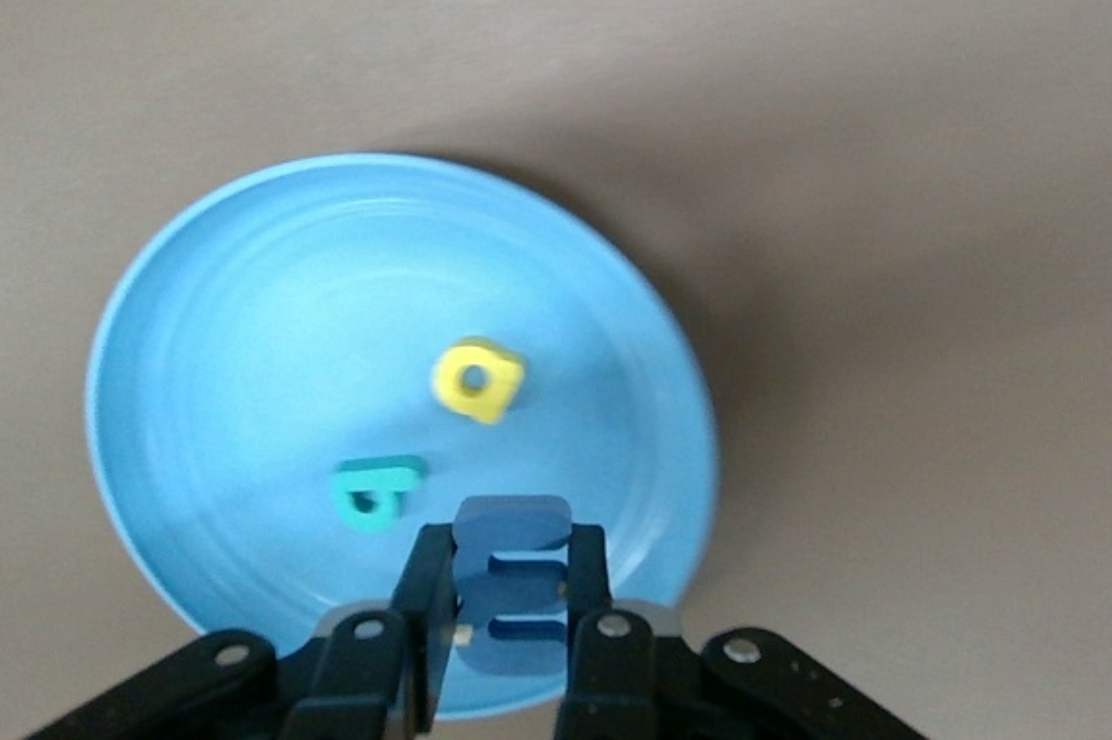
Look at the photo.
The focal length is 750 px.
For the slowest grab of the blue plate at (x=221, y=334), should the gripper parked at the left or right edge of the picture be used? right
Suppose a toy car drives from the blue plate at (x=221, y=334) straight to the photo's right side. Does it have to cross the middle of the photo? yes
